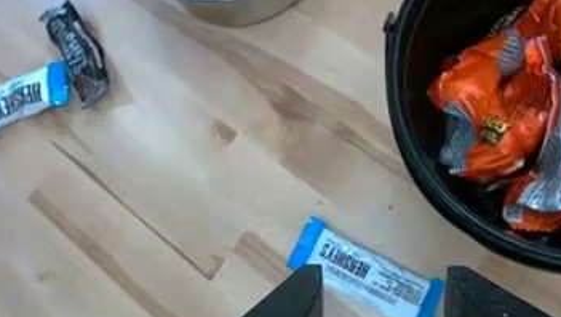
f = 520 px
**Compute the depth of pixel (91, 165) in camera coordinates. (Unit: cm) Number only.**
38.7

**Pixel (550, 74) is how far from pixel (346, 192)? (Unit: cm) Number only.**
14.0

**Judging from the image, how far is pixel (29, 72) from pixel (465, 253)? (Unit: cm) Number only.**
34.3

**I want to know how far pixel (171, 256) is from the camera. (Unit: cm) Number only.**
35.0

**Estimate how far from the lens pixel (473, 58) is. (Unit: cm) Number only.**
22.3

**I'm trying to figure out if pixel (346, 192) or pixel (550, 74) is closer to the camera. Which?**
pixel (550, 74)

**depth from camera for pixel (29, 72)
(Unit: cm) Number only.**
42.2

**Taking 60 centimetres as the threshold, is pixel (465, 253) beyond it from the camera? True or false?**
False.

